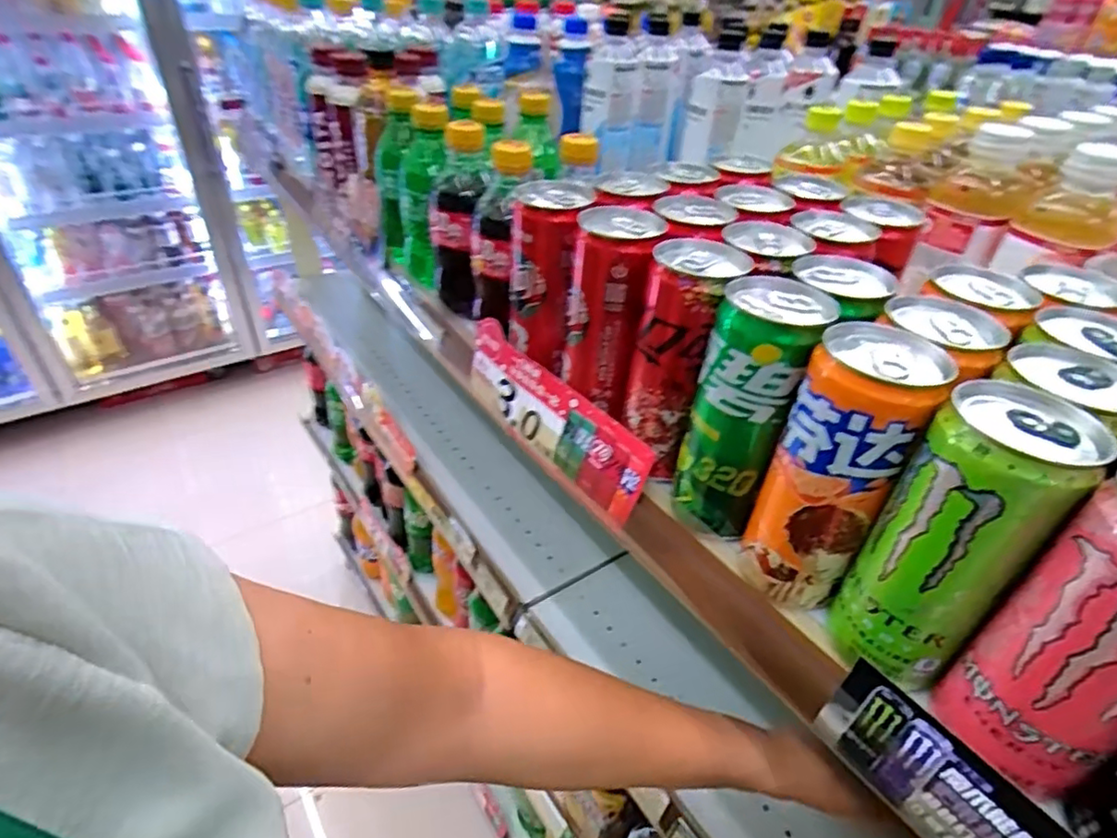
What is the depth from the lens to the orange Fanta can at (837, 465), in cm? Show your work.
Edge pixels: (906, 331), (755, 587)
Physical size across the view ≈ 14.9 cm
Size in pixels = √((906 - 755)² + (587 - 331)²) = 297 px
Focal length ≈ 610 px
Distance = focal length · physical size / size in pixels = 610 · 14.9 / 297 = 30.6 cm
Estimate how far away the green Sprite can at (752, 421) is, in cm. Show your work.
Edge pixels: (794, 279), (684, 521)
Physical size across the view ≈ 15.0 cm
Size in pixels = √((794 - 684)² + (521 - 279)²) = 266 px
Distance = focal length · physical size / size in pixels = 610 · 15.0 / 266 = 34.4 cm
